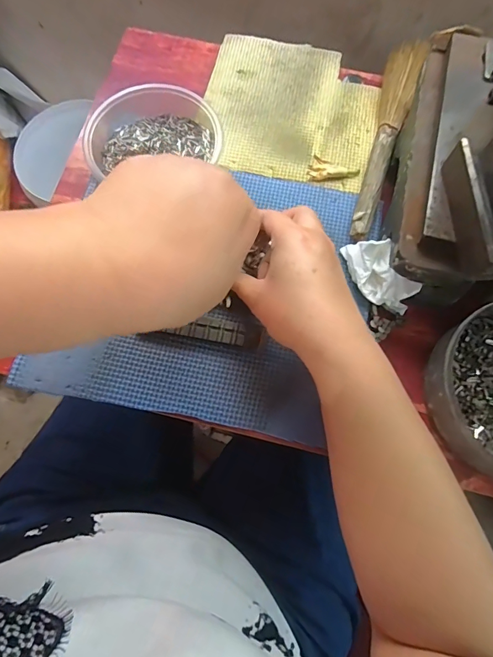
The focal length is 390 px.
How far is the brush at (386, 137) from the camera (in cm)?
37.4
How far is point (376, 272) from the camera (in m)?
0.31
